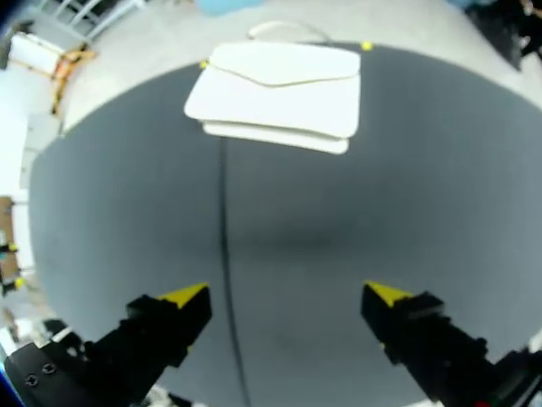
The estimated depth of the point at (204, 212) from the camera is eleven inches.
The estimated depth of the point at (219, 79) from the camera is nine inches.
The estimated depth of the point at (142, 60) from the camera is thirteen inches.
The estimated depth of the point at (283, 189) from the camera is ten inches.
